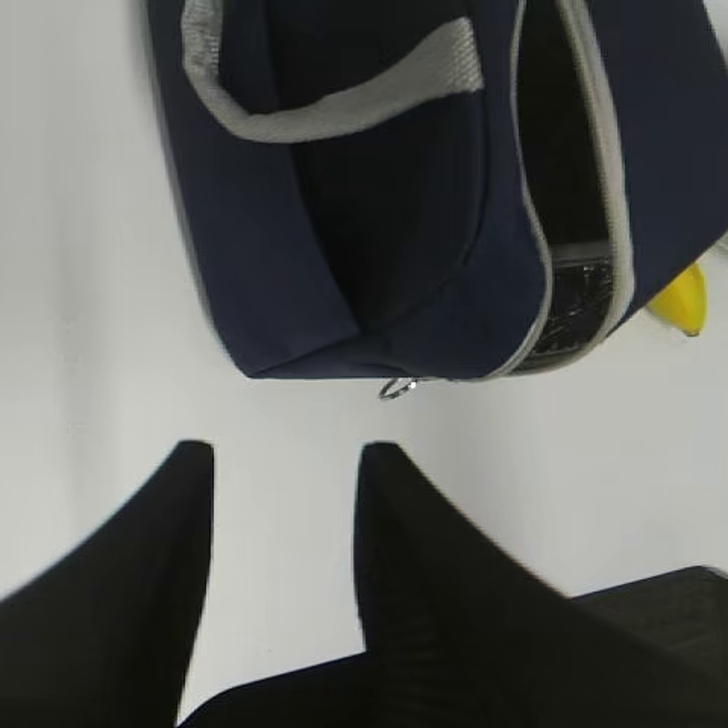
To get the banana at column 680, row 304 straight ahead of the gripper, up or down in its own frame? down
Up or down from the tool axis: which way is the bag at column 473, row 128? up
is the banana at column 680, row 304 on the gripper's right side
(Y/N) Y
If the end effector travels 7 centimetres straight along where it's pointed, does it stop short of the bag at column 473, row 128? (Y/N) Y
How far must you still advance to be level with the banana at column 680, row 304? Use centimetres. 27.3 centimetres
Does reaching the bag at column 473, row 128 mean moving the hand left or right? right
